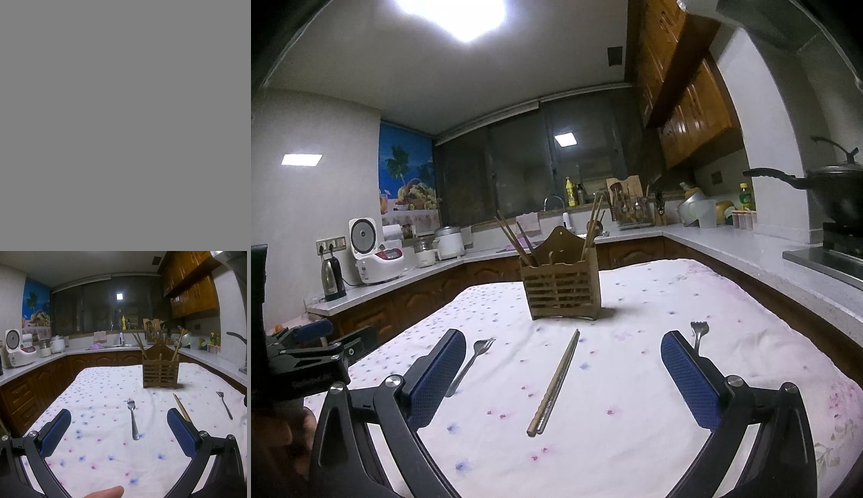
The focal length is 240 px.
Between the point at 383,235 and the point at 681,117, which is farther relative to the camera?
the point at 383,235

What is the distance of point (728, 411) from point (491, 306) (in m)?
0.617

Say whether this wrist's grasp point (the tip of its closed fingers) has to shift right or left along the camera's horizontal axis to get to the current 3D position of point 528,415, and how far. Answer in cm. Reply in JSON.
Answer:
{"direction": "left", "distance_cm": 3.7}

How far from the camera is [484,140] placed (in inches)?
87.08

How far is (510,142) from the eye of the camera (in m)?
2.174

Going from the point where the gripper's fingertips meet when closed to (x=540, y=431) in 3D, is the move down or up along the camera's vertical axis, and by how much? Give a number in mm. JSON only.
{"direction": "down", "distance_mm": 130}

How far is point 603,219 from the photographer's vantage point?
1929mm

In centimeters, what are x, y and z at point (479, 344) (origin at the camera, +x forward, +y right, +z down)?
(38.5, -14.6, 14.5)

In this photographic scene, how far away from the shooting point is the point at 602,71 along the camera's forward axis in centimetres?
160.0

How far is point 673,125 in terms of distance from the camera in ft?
4.462

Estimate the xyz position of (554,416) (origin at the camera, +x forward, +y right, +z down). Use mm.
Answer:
(208, -8, 160)

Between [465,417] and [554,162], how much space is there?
2.210m

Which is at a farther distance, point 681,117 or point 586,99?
point 586,99

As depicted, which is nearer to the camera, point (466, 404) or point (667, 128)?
point (466, 404)

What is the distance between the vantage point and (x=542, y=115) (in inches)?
80.41

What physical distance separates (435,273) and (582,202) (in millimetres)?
1311

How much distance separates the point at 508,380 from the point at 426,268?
156.1cm

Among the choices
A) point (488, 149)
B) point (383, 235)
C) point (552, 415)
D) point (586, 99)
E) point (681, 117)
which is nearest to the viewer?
point (552, 415)

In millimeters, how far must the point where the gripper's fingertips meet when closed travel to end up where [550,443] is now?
138

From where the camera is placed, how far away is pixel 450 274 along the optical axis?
1530 mm

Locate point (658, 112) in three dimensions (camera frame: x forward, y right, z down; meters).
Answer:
(1.401, 0.722, -1.132)

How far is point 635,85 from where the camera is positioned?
5.229 feet

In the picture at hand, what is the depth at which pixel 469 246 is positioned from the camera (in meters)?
2.250

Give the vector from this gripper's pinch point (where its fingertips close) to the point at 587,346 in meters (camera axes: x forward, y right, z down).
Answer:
(0.220, 0.039, 0.093)

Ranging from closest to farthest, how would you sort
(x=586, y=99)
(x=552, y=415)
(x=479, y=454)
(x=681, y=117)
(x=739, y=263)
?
1. (x=479, y=454)
2. (x=552, y=415)
3. (x=739, y=263)
4. (x=681, y=117)
5. (x=586, y=99)

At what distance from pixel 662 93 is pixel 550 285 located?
144.2cm

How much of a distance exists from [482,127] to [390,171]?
3.634ft
